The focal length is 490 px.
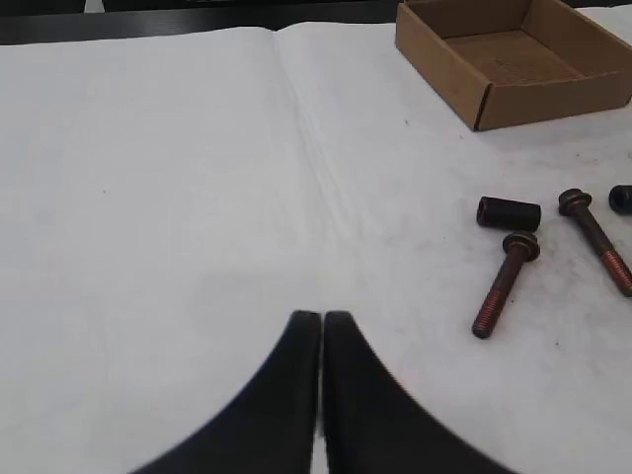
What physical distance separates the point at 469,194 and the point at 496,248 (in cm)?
4.9

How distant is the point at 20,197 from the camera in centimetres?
30.4

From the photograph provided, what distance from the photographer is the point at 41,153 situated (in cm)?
33.6

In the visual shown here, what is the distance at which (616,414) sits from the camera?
220mm

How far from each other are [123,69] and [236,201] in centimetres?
19.8

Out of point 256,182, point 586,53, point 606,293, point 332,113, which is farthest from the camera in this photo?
point 586,53

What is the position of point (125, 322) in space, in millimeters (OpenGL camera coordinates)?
(-95, -53, -244)

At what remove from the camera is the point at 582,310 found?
26.0 cm

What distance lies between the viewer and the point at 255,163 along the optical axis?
338 millimetres

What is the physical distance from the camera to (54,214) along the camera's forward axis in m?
0.29

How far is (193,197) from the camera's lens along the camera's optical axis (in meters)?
0.31

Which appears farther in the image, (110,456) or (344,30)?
(344,30)

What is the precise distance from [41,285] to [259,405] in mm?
227

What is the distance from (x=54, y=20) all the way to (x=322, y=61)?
0.27 meters

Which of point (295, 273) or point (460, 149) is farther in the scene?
point (460, 149)

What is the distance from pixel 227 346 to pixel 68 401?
0.07m

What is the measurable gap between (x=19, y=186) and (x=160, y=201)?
0.299 feet

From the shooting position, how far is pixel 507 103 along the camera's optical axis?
1.212ft

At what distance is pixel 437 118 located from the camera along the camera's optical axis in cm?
38.9

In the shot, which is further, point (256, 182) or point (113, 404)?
point (256, 182)

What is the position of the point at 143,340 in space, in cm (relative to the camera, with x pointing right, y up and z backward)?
(-8.4, -6.0, -23.7)

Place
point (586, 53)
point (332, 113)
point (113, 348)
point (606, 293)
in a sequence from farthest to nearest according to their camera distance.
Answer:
point (586, 53) → point (332, 113) → point (606, 293) → point (113, 348)

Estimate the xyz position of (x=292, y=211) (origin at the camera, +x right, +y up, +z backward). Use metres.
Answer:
(-0.015, 0.003, -0.305)
